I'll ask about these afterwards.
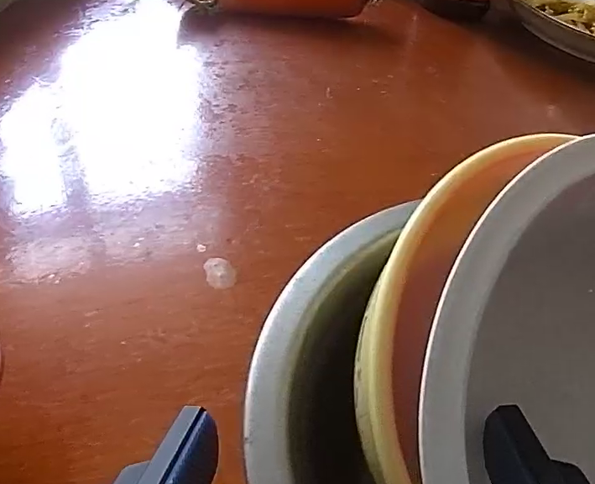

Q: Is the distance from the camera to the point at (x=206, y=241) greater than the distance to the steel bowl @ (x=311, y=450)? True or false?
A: True
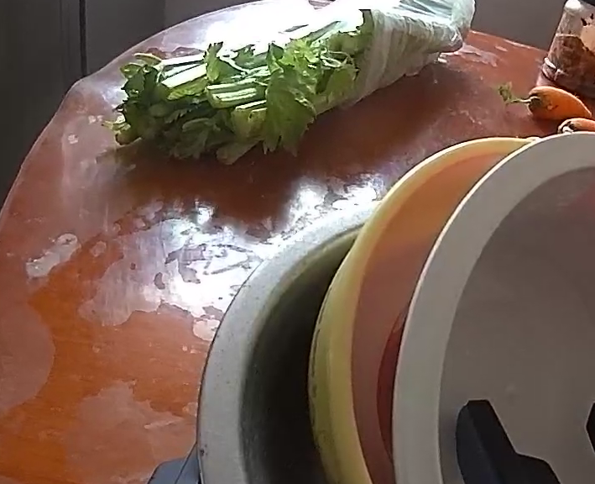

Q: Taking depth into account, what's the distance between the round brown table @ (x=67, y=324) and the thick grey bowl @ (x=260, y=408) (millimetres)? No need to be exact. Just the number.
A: 135
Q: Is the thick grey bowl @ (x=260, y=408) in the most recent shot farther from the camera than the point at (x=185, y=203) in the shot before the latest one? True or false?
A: False
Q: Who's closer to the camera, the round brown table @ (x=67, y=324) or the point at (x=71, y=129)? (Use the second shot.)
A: round brown table @ (x=67, y=324)
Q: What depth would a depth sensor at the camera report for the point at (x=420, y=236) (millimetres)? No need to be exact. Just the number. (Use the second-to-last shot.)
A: 101
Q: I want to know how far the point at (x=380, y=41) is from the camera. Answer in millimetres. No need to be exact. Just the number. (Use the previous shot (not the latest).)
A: 326
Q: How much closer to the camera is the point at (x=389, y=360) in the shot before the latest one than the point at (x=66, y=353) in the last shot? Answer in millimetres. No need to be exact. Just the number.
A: 96
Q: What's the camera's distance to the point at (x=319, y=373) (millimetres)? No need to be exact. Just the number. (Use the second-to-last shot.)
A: 109
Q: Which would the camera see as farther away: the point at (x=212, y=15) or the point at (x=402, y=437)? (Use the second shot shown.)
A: point at (x=212, y=15)
